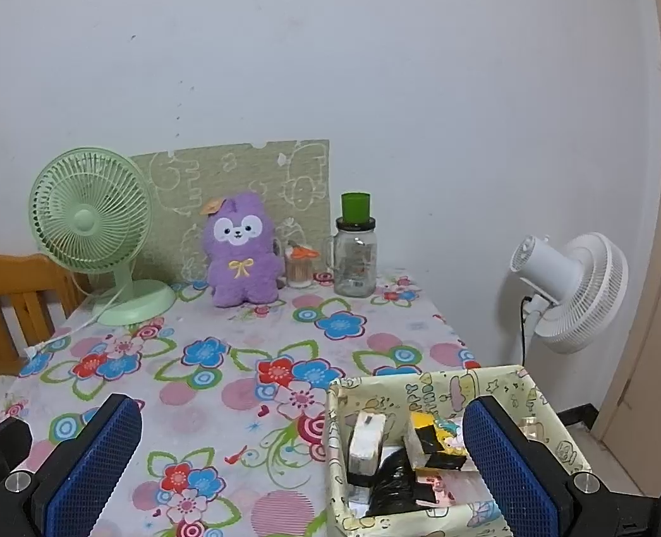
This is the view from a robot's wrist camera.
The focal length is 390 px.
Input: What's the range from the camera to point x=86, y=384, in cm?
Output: approx. 46.5 centimetres
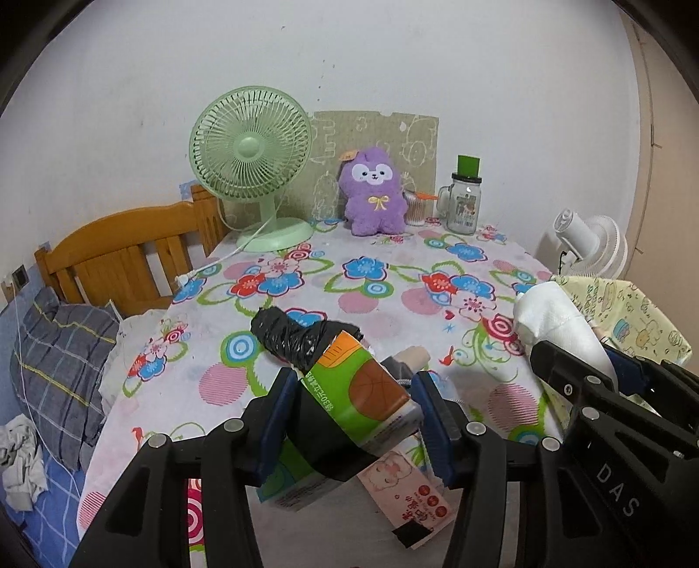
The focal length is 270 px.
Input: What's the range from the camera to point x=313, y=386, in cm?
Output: approx. 10.4 centimetres
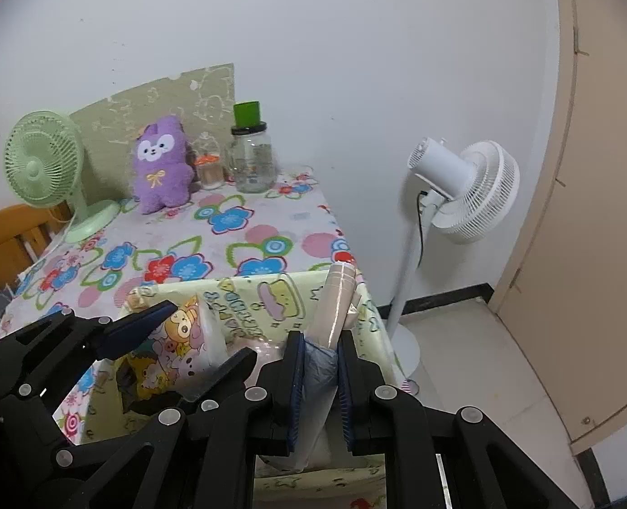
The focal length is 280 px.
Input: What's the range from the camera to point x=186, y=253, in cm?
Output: approx. 40.7 centimetres
